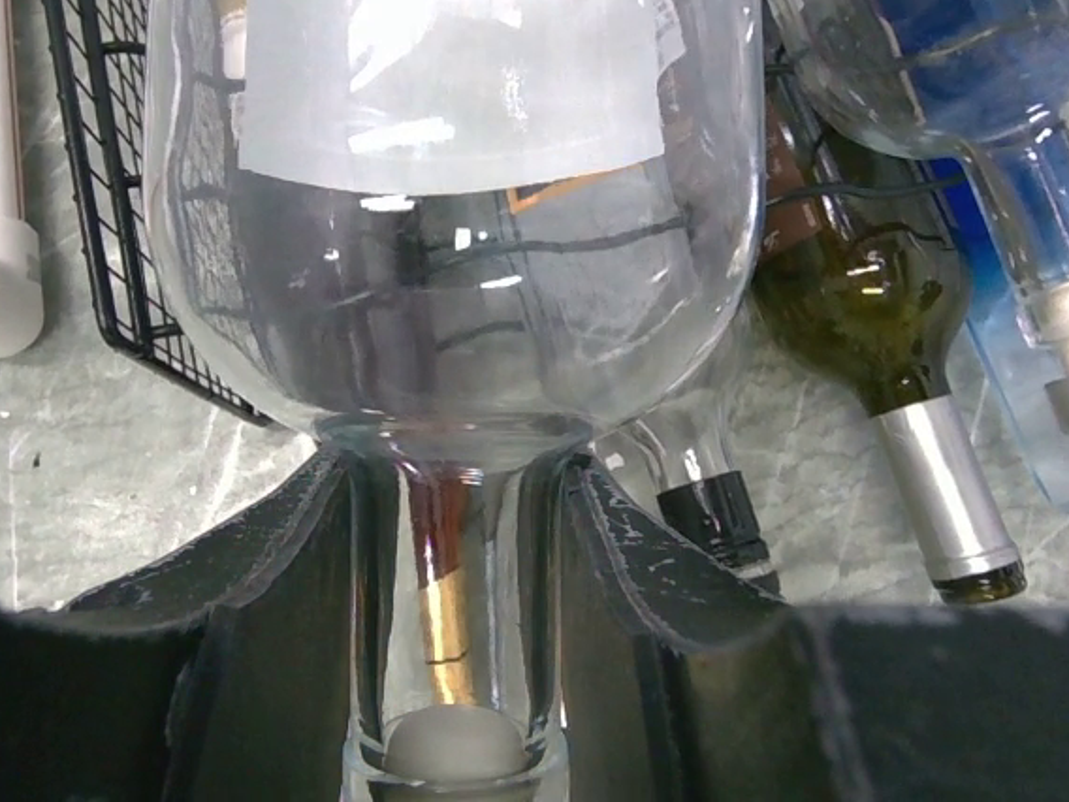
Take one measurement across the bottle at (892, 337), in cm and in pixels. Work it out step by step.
Physical size: about 5.6 cm
Endpoints: (821, 373), (968, 300)
Apparent size = sqrt((968 - 821)^2 + (373 - 300)^2) = 164 px
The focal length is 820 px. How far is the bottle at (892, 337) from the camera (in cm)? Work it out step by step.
Depth = focal length * physical size / apparent size = 820 * 5.6 / 164 = 28.0 cm
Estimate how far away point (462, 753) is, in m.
0.123
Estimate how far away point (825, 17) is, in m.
0.204
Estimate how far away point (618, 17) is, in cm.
11.1
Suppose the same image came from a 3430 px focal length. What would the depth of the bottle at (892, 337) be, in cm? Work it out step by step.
Depth = focal length * physical size / apparent size = 3430 * 5.6 / 164 = 117.1 cm
